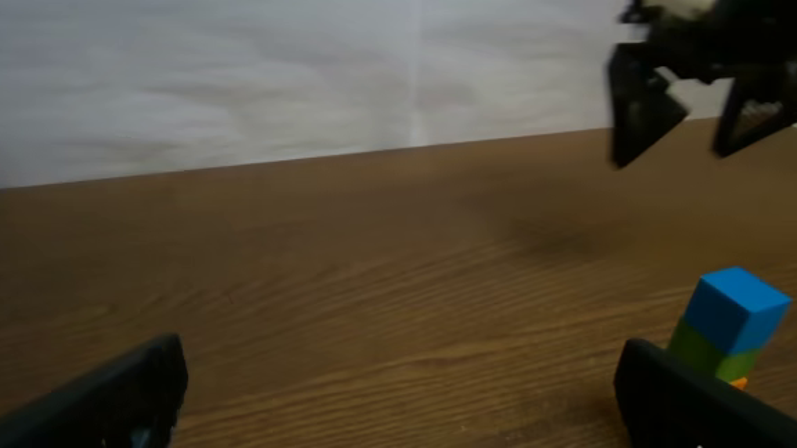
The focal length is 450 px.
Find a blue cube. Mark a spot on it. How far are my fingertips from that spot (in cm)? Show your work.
Where the fingertips would meet: at (396, 366), depth ≈ 9.6 cm
Blue cube: at (735, 310), depth ≈ 20.2 cm
Forward = object depth - fingertip depth = 20.2 - 9.6 = 10.6 cm
Right of the fingertips ≈ 15.4 cm
Down from the fingertips ≈ 1.4 cm
Distance = √(forward² + right² + down²) = √(10.6² + 15.4² + 1.4²) = 18.7 cm
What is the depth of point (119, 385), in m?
0.078
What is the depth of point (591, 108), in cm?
76.6
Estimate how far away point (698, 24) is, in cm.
29.6
